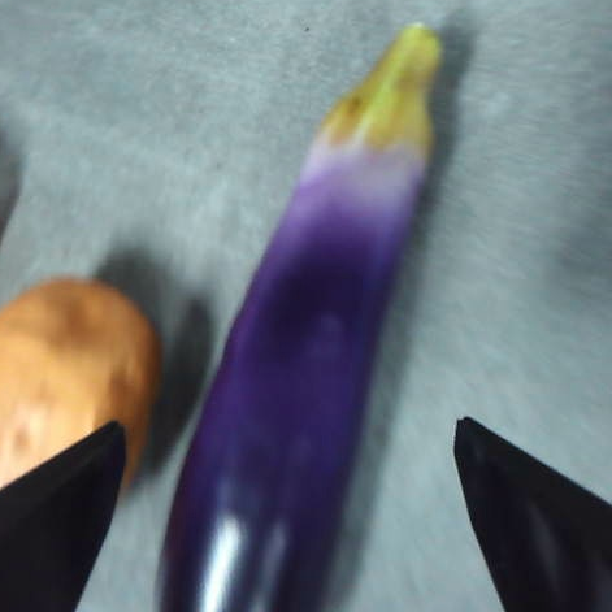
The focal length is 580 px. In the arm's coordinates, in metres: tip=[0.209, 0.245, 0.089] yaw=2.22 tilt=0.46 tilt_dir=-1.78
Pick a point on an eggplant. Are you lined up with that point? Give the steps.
Eggplant: pixel (257, 502)
Going straight down, the gripper lands at: (334, 405)
Gap right in the picture: about -0.016 m
Gap up in the picture: about -0.022 m
Picture right, in the arm's axes = (cos(yaw), sin(yaw)) = (cos(2.22), sin(2.22)) = (-0.605, 0.797)
Picture up, in the arm's axes = (-sin(yaw), cos(yaw)) = (-0.797, -0.605)
Move = gap right * picture right + gap up * picture up = -0.016 * (-0.605, 0.797) + (-0.022) * (-0.797, -0.605) = (0.027, 0.001) m
New position = tip + move = (0.209, 0.245) + (0.027, 0.001) = (0.236, 0.246) m
Length of the move = sqrt(0.027^2 + 0.001^2) = 0.027 m
Lined up (within 0.02 m)? 0.027 >= 0.02, so no
